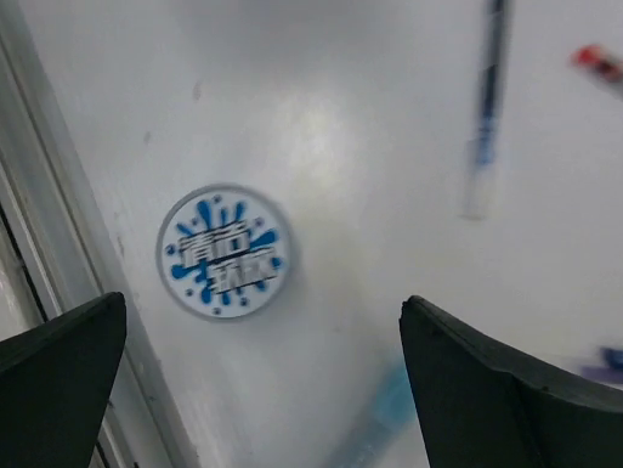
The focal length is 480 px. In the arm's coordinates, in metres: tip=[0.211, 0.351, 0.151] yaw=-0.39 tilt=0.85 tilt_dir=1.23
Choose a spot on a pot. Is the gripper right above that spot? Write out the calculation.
Pot: at (226, 253)
Where the gripper would land: (277, 283)
Gap right in the image ≈ -0.023 m
Gap up in the image ≈ 0.013 m
Image right, in the arm's axes = (cos(yaw), sin(yaw)) = (cos(-0.39), sin(-0.39)) = (0.925, -0.380)
Image up, in the arm's axes = (-sin(yaw), cos(yaw)) = (0.380, 0.925)
Move = gap right × image right + gap up × image up = -0.023 × (0.925, -0.380) + 0.013 × (0.380, 0.925) = (-0.016, 0.021) m
Goal = tip + move = (0.211, 0.351) + (-0.016, 0.021) = (0.195, 0.372) m
Length of the move = √((-0.016)² + 0.021²) = 0.026 m
Lined up (within 0.02 m)? 0.026 ≥ 0.02, so no
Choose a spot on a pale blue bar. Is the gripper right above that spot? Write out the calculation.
Pale blue bar: at (367, 444)
Where the gripper would land: (277, 283)
Gap right in the image ≈ 0.049 m
Gap up in the image ≈ -0.100 m
Image right, in the arm's axes = (cos(yaw), sin(yaw)) = (cos(-0.39), sin(-0.39)) = (0.925, -0.380)
Image up, in the arm's axes = (-sin(yaw), cos(yaw)) = (0.380, 0.925)
Move = gap right × image right + gap up × image up = 0.049 × (0.925, -0.380) + (-0.100) × (0.380, 0.925) = (0.007, -0.111) m
Goal = tip + move = (0.211, 0.351) + (0.007, -0.111) = (0.218, 0.240) m
Length of the move = √(0.007² + (-0.111)²) = 0.111 m
Lined up (within 0.02 m)? 0.111 ≥ 0.02, so no
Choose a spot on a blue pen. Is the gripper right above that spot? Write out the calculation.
Blue pen: at (488, 91)
Where the gripper would land: (277, 283)
Gap right in the image ≈ 0.117 m
Gap up in the image ≈ 0.104 m
Image right, in the arm's axes = (cos(yaw), sin(yaw)) = (cos(-0.39), sin(-0.39)) = (0.925, -0.380)
Image up, in the arm's axes = (-sin(yaw), cos(yaw)) = (0.380, 0.925)
Move = gap right × image right + gap up × image up = 0.117 × (0.925, -0.380) + 0.104 × (0.380, 0.925) = (0.148, 0.052) m
Goal = tip + move = (0.211, 0.351) + (0.148, 0.052) = (0.359, 0.403) m
Length of the move = √(0.148² + 0.052²) = 0.157 m
Lined up (within 0.02 m)? 0.157 ≥ 0.02, so no
